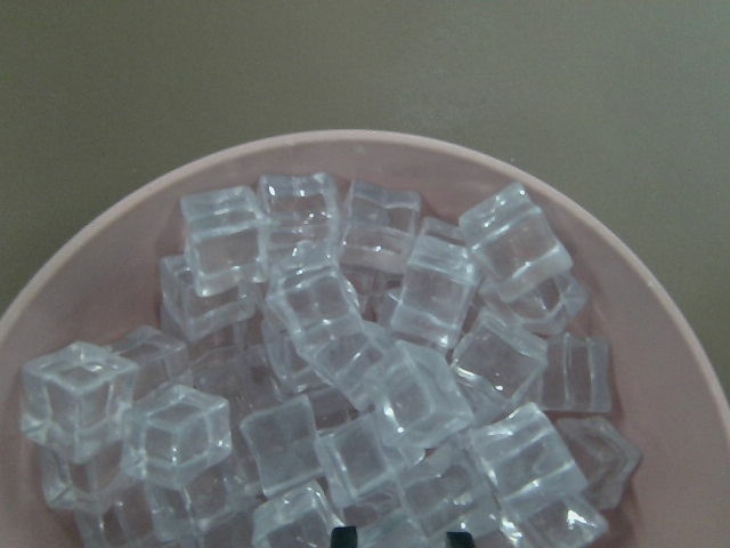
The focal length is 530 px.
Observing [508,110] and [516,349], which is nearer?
[516,349]

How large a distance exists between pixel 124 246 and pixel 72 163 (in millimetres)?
114

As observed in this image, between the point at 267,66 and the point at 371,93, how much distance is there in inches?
2.15

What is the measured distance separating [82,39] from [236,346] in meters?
0.19

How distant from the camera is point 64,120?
0.826 ft

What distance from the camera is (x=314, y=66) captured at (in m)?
0.27

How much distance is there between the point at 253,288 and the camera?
0.17m

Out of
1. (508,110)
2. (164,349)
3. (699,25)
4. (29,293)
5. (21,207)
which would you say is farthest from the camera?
(699,25)

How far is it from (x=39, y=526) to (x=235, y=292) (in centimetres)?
9.2

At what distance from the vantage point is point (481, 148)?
27.1cm

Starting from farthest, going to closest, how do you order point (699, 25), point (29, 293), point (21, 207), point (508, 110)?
point (699, 25) > point (508, 110) > point (21, 207) > point (29, 293)

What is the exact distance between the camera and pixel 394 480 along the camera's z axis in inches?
6.41

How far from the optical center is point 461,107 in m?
0.28

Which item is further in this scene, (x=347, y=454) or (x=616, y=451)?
(x=616, y=451)

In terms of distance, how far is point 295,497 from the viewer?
6.54 inches

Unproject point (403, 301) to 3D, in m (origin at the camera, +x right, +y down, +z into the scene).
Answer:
(0.013, 0.009, 0.183)

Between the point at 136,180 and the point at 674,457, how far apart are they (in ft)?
0.81

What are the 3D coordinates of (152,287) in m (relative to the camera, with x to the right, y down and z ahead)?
(-0.070, 0.003, 0.174)

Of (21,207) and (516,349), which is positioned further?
(21,207)

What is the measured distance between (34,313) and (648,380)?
207 mm

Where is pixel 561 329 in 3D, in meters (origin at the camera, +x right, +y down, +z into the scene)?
(0.071, 0.019, 0.191)

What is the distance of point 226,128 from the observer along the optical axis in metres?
0.26

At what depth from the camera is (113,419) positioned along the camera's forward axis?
164 millimetres
